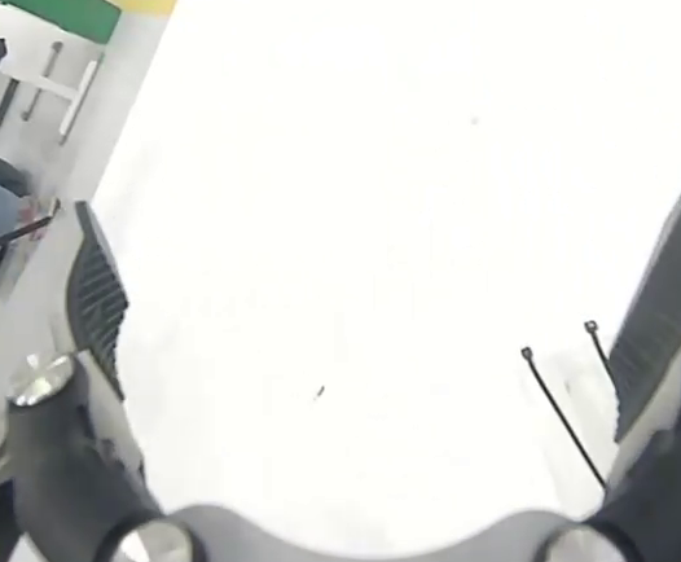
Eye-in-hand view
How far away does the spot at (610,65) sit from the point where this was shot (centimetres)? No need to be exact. 30cm.
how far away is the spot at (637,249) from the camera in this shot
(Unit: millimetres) 279mm.
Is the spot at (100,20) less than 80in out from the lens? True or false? False.
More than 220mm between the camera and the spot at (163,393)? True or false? True.
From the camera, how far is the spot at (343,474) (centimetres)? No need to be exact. 39cm.
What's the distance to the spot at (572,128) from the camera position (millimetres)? 310mm.
